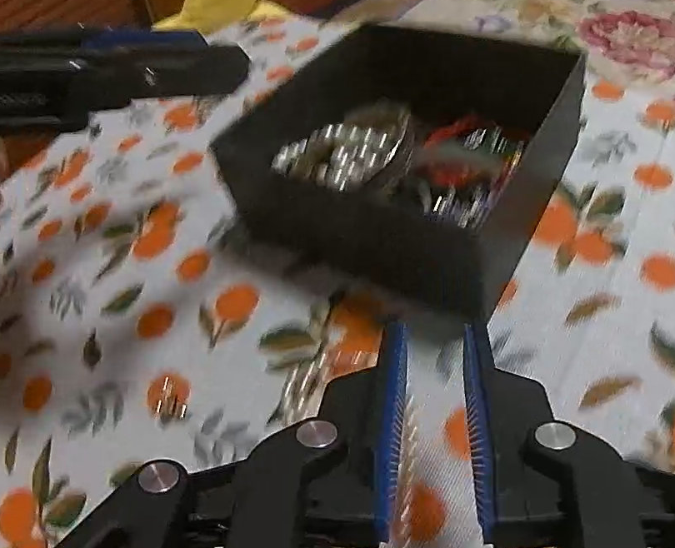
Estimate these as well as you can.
foreground pick, point (543, 28) vs the black open box @ (430, 231): The black open box @ (430, 231).
depth at point (184, 481): 0.075 metres.
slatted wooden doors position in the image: No slatted wooden doors visible.
